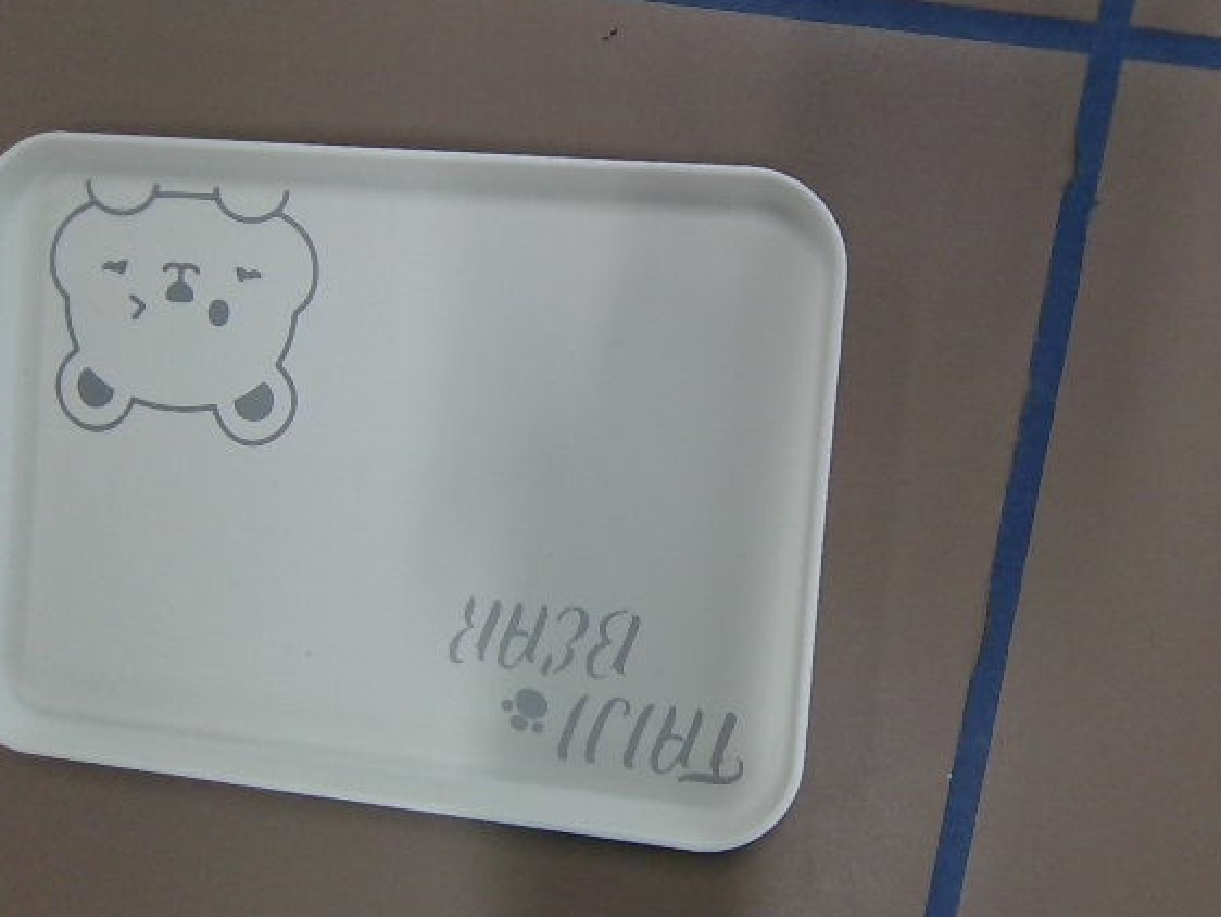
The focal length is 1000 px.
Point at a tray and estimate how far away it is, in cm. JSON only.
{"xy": [405, 468], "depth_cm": 34.9}
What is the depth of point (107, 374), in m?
0.363
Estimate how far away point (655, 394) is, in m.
0.336
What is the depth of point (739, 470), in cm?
33.3
